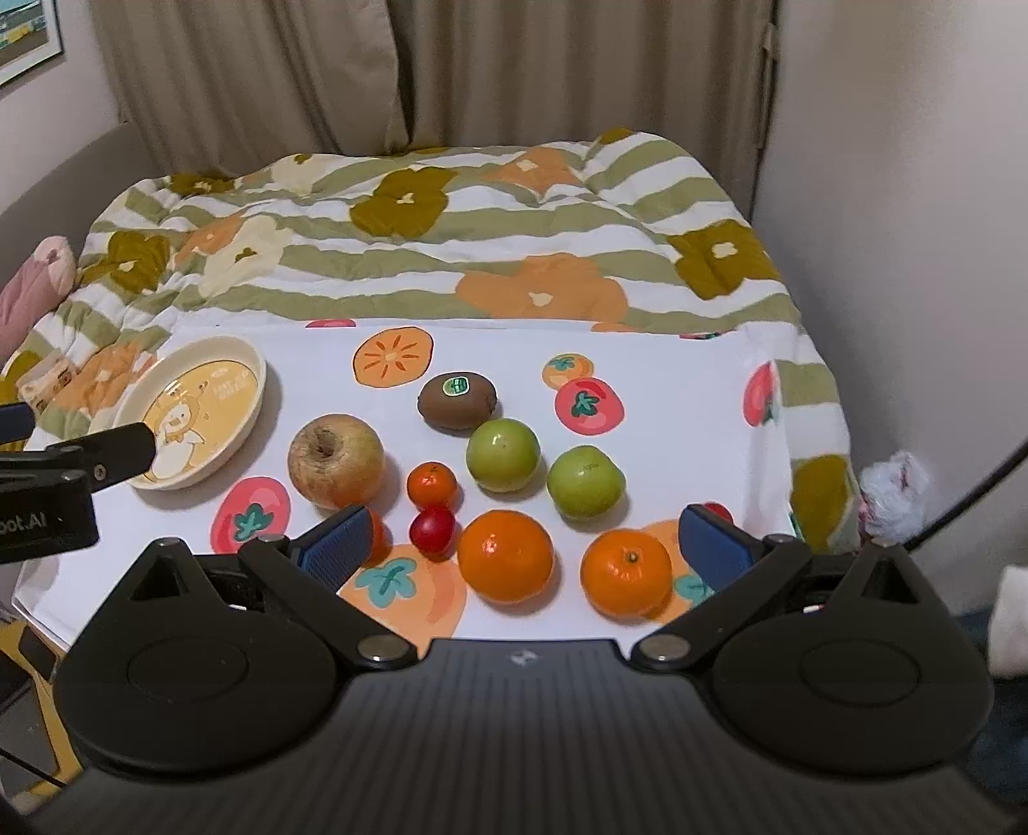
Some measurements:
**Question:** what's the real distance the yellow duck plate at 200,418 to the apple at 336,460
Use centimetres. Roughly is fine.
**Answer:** 22 cm

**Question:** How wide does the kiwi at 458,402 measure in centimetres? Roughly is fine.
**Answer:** 7 cm

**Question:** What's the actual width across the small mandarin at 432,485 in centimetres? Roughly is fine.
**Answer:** 4 cm

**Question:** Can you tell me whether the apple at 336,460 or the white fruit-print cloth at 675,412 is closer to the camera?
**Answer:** the apple

